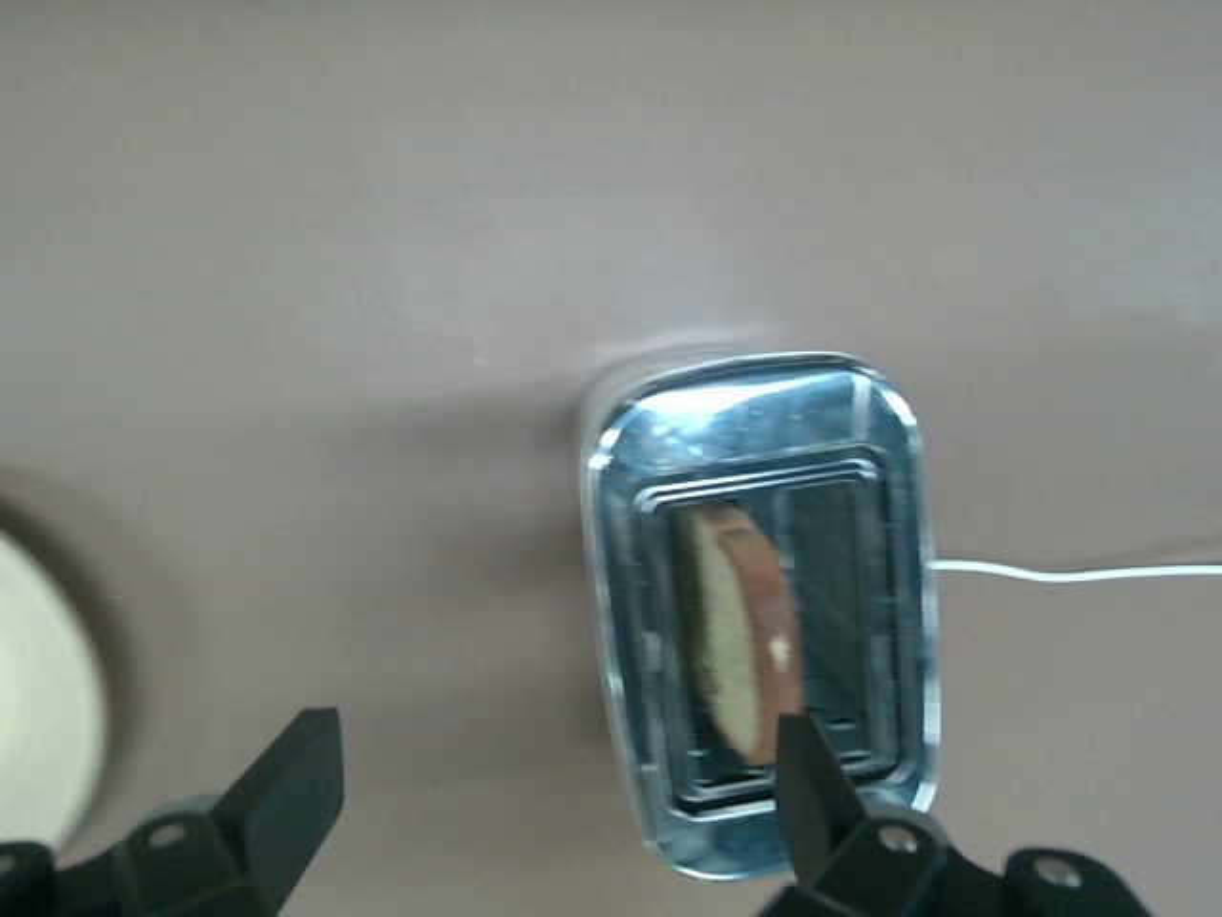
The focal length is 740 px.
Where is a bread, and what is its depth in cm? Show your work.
Pixel: (745, 644)
Edges: (729, 505), (755, 764)
Apparent span = sqrt((755 - 729)^2 + (764 - 505)^2) = 260 px
Physical span ≈ 10.9 cm
Distance = focal length * physical span / apparent span = 740 * 10.9 / 260 = 31.0 cm
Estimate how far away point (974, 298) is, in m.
0.51
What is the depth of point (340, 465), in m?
0.49
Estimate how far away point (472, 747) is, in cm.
52.9
